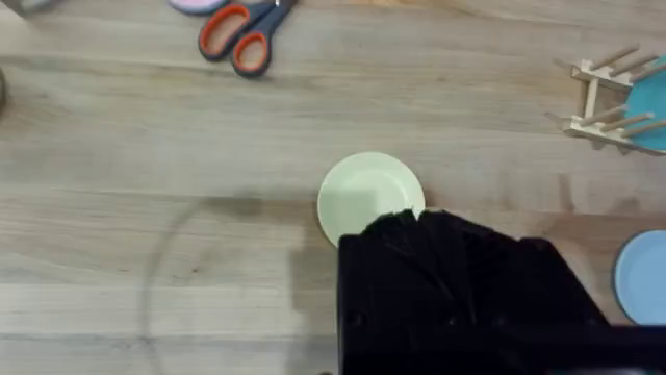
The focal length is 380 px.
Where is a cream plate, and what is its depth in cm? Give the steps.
Location: (372, 196)
Edge pixels: (317, 211), (415, 173)
Span in pixels = √((415 - 317)² + (211 - 173)²) = 105 px
True span ≈ 11.4 cm
Distance from the camera = focal length · true span / span in pixels = 380 · 11.4 / 105 = 41.3 cm
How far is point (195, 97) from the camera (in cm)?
40.0
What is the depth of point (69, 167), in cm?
37.8
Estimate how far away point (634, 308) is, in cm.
42.5
